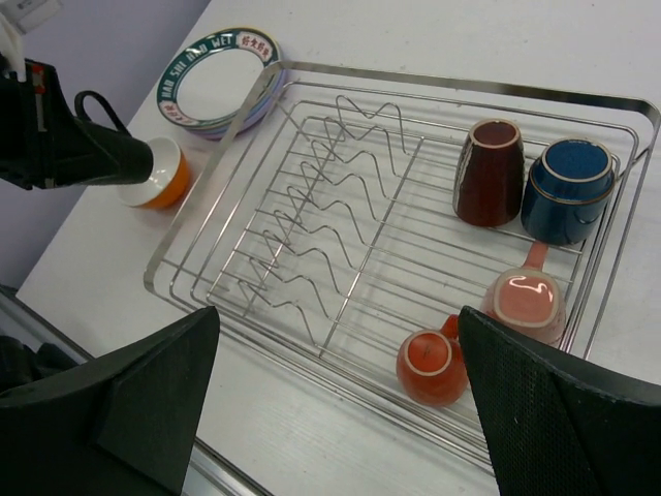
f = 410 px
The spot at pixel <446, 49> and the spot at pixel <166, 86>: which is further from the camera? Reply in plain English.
Ranking the spot at pixel <446, 49> and the spot at pixel <166, 86> by depth, the farther comes out as the spot at pixel <166, 86>.
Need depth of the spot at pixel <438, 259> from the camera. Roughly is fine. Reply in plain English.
The distance from the camera to the spot at pixel <438, 259> is 438 mm.
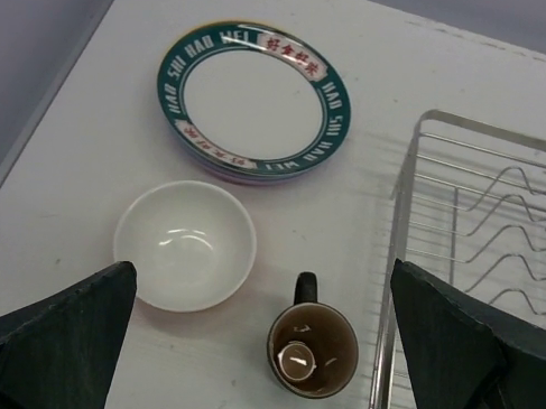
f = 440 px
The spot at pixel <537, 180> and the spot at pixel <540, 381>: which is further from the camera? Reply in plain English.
Ranking the spot at pixel <537, 180> and the spot at pixel <540, 381> by depth, the farther comes out as the spot at pixel <537, 180>.
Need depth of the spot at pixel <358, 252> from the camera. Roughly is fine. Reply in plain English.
The distance from the camera to the spot at pixel <358, 252> is 440 mm.
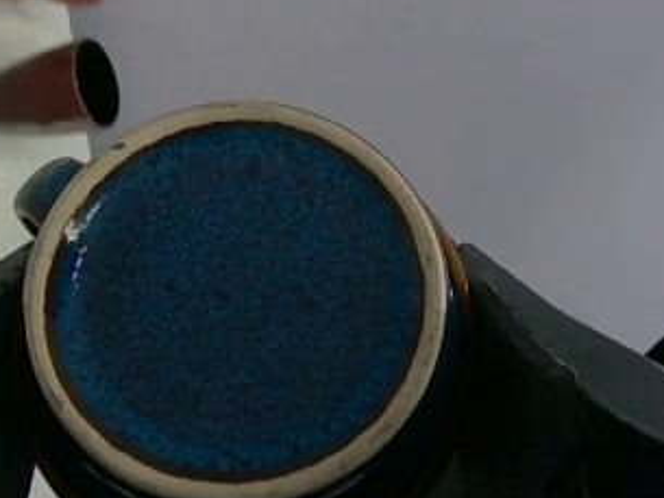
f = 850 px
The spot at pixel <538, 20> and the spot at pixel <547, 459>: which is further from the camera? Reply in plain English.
Ranking the spot at pixel <538, 20> and the spot at pixel <547, 459> by depth, the farther comes out as the spot at pixel <538, 20>.
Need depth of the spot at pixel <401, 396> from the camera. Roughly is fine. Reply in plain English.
The distance from the camera to the spot at pixel <401, 396> is 97 mm.
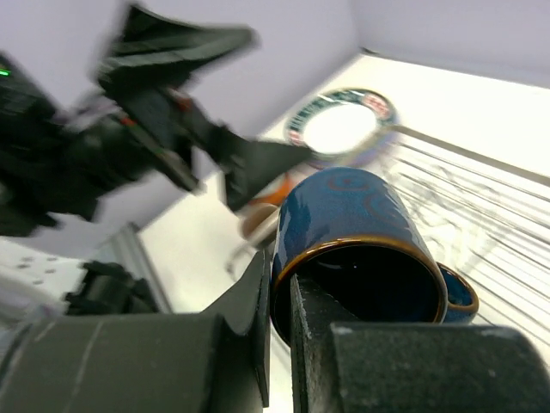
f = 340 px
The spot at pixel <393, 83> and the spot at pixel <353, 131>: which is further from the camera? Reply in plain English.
Ranking the spot at pixel <393, 83> and the spot at pixel <353, 131> by depth, the farther comes out as the spot at pixel <393, 83>.
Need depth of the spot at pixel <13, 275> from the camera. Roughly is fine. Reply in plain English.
The distance from the camera to the spot at pixel <13, 275> is 413 mm.
